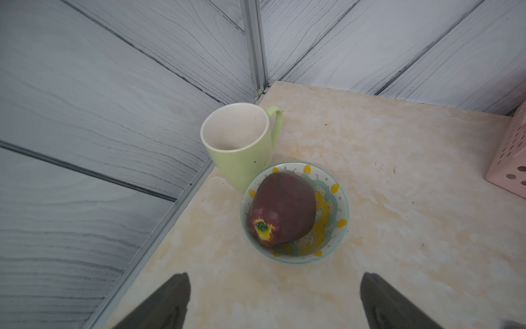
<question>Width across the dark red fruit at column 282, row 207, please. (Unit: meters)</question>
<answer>0.07m</answer>
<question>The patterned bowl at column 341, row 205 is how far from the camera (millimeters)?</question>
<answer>198mm</answer>
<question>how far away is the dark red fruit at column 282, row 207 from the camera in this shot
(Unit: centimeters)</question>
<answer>17cm</answer>
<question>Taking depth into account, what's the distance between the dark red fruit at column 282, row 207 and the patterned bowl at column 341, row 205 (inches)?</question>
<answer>3in</answer>
